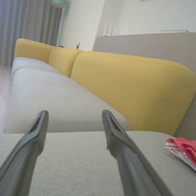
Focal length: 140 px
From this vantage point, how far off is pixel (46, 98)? 60.9 cm from the camera.
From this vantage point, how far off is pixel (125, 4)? 182.2 cm from the camera.
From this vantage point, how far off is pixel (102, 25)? 180.1 cm from the camera.
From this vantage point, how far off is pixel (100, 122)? 61.6 cm from the camera.
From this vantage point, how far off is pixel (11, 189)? 4.6 cm from the camera.
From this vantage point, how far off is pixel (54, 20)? 314.3 cm from the camera.
